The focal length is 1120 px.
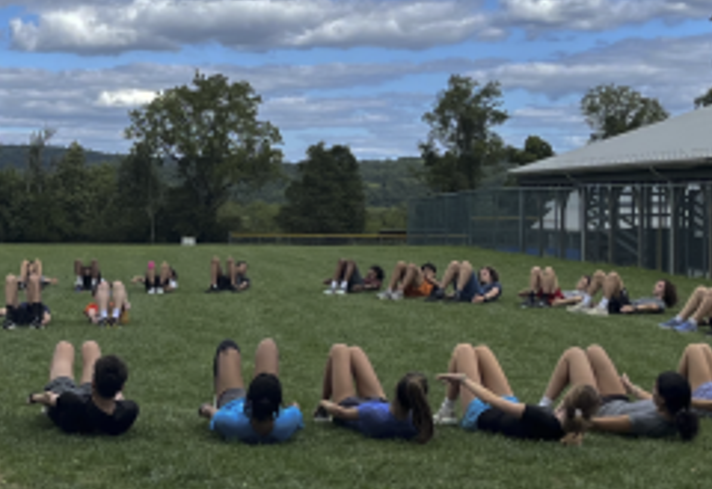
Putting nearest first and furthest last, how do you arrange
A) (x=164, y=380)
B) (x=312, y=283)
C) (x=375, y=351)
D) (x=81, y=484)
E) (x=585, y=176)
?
(x=81, y=484)
(x=164, y=380)
(x=375, y=351)
(x=312, y=283)
(x=585, y=176)

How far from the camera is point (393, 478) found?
8323mm

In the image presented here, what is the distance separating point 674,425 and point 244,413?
3.61m

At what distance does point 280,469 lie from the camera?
8.41 m

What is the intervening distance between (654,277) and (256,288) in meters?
13.5

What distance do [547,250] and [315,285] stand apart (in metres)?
20.2

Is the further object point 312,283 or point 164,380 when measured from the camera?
point 312,283

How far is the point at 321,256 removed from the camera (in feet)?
155

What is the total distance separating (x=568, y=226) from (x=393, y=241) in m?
26.3

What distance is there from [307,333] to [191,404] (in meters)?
6.49

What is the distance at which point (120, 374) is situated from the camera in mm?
9147

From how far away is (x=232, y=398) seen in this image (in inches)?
385

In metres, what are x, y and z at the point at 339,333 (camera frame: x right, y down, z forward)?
(-0.29, 1.36, 17.76)

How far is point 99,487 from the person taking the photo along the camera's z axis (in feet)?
25.3

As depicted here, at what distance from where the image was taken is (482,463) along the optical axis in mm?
8912

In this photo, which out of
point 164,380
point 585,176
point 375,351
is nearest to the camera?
point 164,380

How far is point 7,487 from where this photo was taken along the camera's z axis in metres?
7.63

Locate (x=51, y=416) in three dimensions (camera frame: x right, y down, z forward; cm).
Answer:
(-258, 146, 945)

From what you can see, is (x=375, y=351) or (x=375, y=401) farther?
(x=375, y=351)

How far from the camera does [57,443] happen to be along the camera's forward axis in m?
9.03

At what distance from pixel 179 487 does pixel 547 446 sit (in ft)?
11.0

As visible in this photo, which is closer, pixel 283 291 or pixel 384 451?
pixel 384 451

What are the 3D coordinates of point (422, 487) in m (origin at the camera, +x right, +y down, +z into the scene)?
(0.43, 1.65, 8.05)
